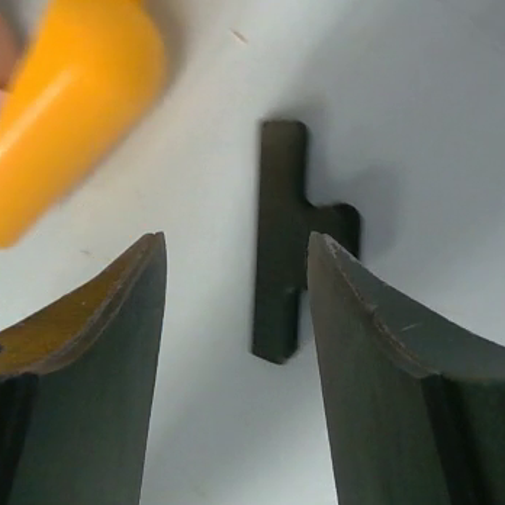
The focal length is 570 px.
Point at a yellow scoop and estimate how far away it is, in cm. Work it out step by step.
Position in the image: (93, 71)
Edge pixels: (47, 12), (165, 67)
Span in pixels = sqrt((165 - 47)^2 + (67 - 12)^2) = 130 px
True span: about 4.8 cm
Distance from the camera = focal length * true span / span in pixels = 570 * 4.8 / 130 = 21.0 cm
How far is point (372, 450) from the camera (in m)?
0.078
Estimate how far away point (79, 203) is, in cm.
27.6
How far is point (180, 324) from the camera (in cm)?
25.9
